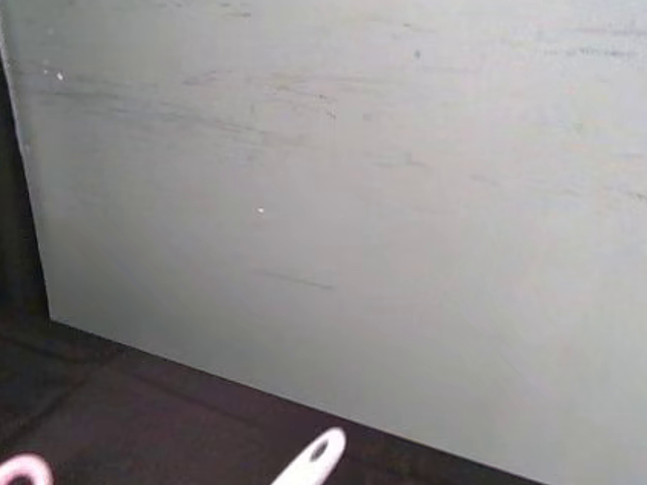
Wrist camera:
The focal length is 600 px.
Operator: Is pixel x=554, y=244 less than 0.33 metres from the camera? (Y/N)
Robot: N.
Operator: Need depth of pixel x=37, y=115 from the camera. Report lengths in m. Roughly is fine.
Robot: 0.89
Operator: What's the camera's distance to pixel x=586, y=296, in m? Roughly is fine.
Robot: 0.70
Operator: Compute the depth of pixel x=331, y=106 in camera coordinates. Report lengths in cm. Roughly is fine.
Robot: 73
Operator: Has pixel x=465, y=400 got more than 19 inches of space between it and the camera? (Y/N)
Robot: Y.
